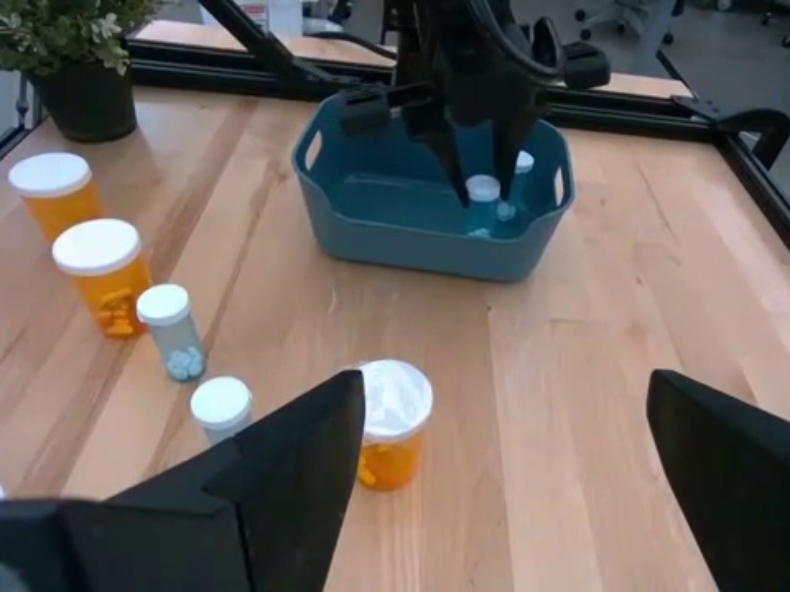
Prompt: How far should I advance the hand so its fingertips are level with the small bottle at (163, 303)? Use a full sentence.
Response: Along where the gripper points, the separation between its tips and the small bottle at (163, 303) is 6.9 in.

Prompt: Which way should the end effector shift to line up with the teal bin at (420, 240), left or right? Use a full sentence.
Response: To grasp the teal bin at (420, 240), the jaws have to slide left.

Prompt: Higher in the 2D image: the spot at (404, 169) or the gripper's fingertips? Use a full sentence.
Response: In the 2D image, the spot at (404, 169) appears higher than the gripper's fingertips.

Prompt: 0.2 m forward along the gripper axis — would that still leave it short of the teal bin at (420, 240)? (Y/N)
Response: Y.

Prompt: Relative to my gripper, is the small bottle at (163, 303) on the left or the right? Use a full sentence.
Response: Compared with the jaws, the small bottle at (163, 303) is off to the left.

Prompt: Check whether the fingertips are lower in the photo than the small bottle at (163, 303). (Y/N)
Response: Y.

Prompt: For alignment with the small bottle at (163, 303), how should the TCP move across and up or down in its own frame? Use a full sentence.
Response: In gripper coordinates, pointing the fingers straight at the small bottle at (163, 303) calls for a shift of 6.7 in left and 1.9 in down.

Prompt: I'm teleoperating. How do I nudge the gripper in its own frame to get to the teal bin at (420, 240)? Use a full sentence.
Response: In gripper coordinates, the offset from the fingertips to the teal bin at (420, 240) is 1.4 in left, 1.6 in down and 11.0 in forward.

